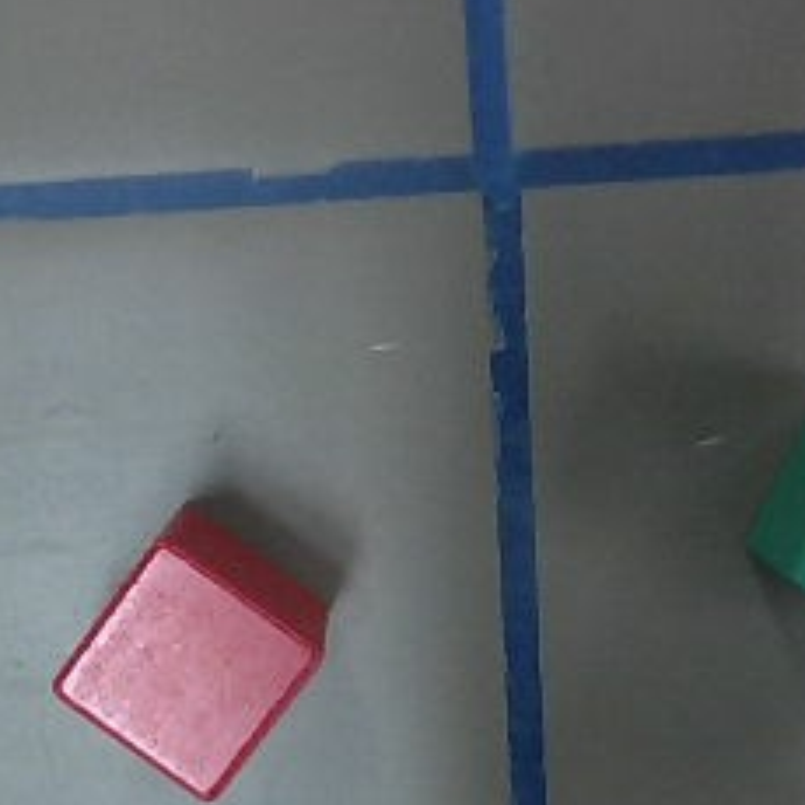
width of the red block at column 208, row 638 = 4.8 cm.
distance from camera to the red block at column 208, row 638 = 38.7 cm.
